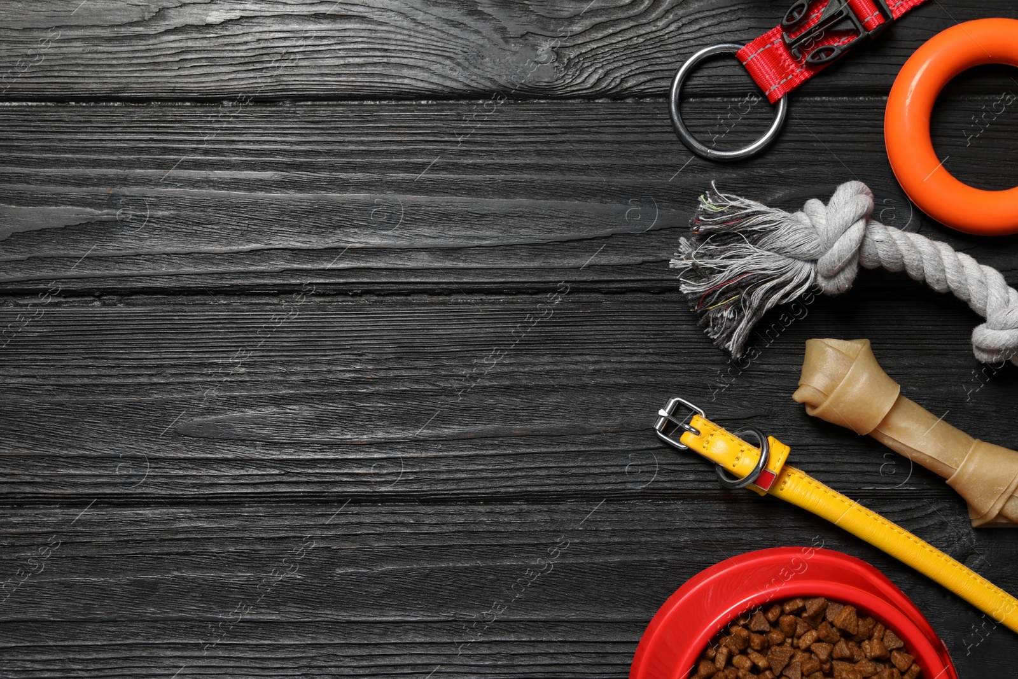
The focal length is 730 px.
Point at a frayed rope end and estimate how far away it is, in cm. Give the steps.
Position in the image: (741, 266)
Edge pixels: (721, 347), (758, 203)
Span in the image = sqrt((758 - 721)**2 + (347 - 203)**2) = 149 px
Real span ~ 6.1 cm
Depth = focal length * real span / span in the image = 730 * 6.1 / 149 = 29.9 cm
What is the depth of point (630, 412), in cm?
31.6
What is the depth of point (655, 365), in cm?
31.7
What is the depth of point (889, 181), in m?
0.317
